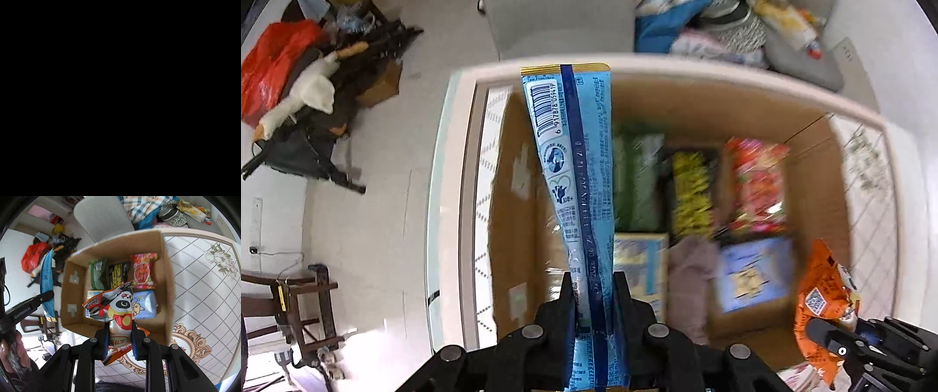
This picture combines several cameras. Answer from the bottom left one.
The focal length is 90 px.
the surface at (70, 236) camera depth - 181cm.
additional distance the blue tissue pack at (144, 304) beyond the orange panda-print snack bag at (115, 306) - 12cm.
the orange panda-print snack bag at (115, 306) distance from the surface at (44, 322) - 195cm.
the blue tissue pack at (144, 304) / the box at (72, 277) distance - 28cm.
the box at (72, 277) depth estimate - 33cm.
the surface at (177, 311) depth from viewpoint - 23cm.
the surface at (146, 303) observed depth - 23cm.
Euclidean distance the surface at (125, 276) to the surface at (196, 286) - 23cm.
